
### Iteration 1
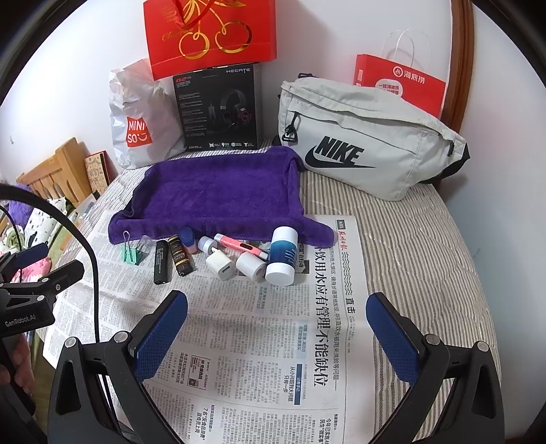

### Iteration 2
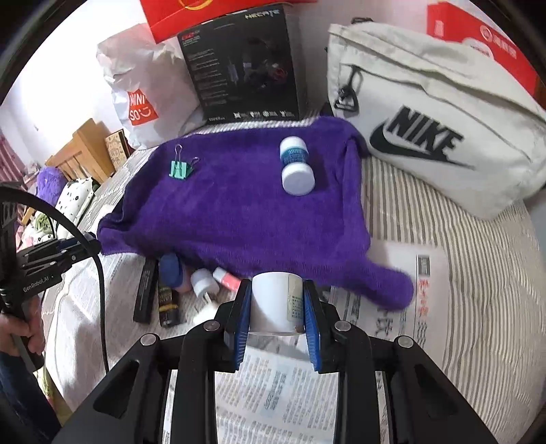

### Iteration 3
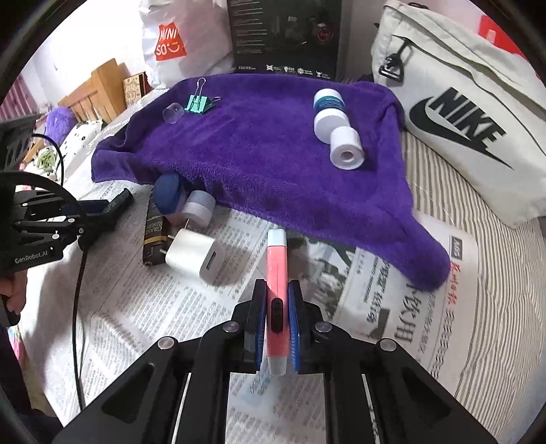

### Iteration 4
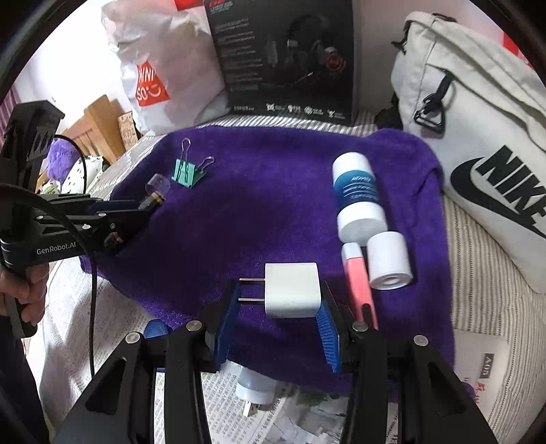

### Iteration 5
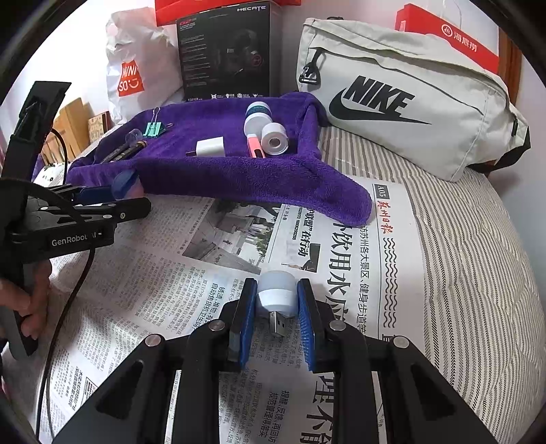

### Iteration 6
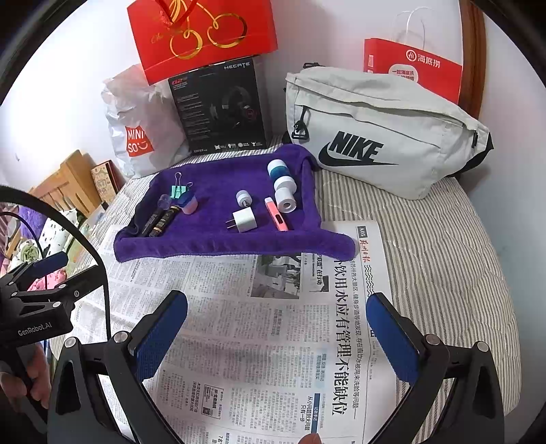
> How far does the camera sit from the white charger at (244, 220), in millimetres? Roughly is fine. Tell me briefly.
Close to 298 mm.
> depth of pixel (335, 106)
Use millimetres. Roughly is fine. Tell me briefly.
309 mm.
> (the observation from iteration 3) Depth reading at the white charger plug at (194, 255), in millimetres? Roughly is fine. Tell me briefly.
Looks like 119 mm.
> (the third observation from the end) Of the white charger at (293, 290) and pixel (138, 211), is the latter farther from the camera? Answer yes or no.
yes
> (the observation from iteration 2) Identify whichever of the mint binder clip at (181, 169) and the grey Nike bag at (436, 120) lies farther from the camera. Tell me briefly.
The mint binder clip.
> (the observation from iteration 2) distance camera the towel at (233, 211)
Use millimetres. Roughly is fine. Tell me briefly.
That's 240 mm.
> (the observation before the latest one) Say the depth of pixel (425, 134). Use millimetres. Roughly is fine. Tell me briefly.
Estimated at 196 mm.
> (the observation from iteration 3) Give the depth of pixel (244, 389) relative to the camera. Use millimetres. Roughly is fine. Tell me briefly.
About 97 mm from the camera.
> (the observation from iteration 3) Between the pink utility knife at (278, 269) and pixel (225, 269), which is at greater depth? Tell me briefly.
Pixel (225, 269), I'd say.
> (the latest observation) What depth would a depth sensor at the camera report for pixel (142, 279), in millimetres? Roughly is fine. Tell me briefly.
284 mm from the camera.
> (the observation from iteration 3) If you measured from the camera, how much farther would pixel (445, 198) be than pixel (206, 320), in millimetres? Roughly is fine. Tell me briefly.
About 43 mm.
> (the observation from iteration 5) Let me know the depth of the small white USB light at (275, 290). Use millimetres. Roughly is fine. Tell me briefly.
I'd say 105 mm.
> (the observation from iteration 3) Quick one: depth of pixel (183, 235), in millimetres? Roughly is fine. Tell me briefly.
About 126 mm from the camera.
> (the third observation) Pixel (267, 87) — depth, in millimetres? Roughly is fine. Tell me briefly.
Its depth is about 246 mm.
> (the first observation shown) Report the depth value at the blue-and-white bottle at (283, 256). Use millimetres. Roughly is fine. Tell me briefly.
Depth: 258 mm.
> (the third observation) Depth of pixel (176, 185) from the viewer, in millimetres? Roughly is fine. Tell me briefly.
Depth: 137 mm.
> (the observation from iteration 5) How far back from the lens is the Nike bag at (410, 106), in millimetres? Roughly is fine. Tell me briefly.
It's 186 mm away.
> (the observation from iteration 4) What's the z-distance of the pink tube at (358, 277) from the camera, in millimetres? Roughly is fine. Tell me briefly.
Around 124 mm.
